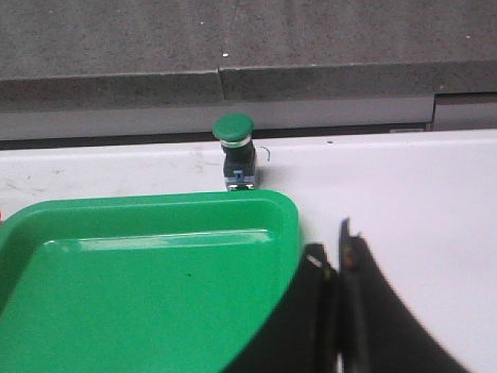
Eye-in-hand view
What is the distance that the fingertips are from the green tray at (139, 311)?
Looks like 13.9 inches.
The gripper tips — how far from the green button?
15.1 inches from the fingertips.
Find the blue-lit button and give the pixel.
I'd need a view that shows the blue-lit button, and this one doesn't.
